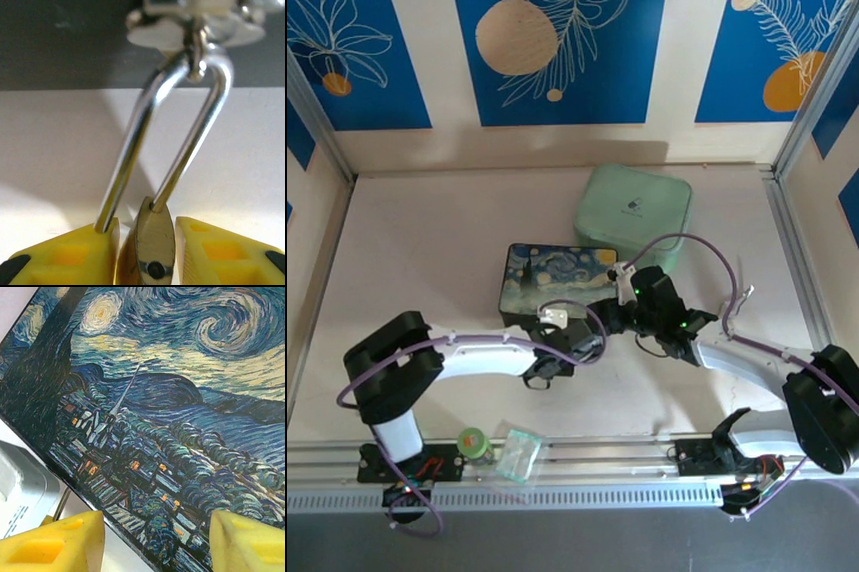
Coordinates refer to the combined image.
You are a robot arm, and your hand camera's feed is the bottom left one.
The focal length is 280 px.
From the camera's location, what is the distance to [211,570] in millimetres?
92

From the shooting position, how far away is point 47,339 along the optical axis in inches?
7.36

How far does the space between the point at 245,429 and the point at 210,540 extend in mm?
41

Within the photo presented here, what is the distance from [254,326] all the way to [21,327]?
16.9cm

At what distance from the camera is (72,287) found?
0.638 feet

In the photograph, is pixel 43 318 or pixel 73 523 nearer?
pixel 73 523

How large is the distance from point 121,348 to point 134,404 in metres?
0.04

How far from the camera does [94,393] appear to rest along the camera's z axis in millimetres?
148

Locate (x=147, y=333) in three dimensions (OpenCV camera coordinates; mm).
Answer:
(2, -49, 143)

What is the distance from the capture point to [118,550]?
0.678 ft

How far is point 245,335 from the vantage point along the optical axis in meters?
0.11

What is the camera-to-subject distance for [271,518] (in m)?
0.09

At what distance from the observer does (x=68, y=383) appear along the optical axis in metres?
0.16

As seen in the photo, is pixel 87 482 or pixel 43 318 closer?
pixel 87 482

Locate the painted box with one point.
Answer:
[227, 382]

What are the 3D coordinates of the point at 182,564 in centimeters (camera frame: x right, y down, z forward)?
(1.4, 4.7, 9.8)

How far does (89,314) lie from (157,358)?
67 mm
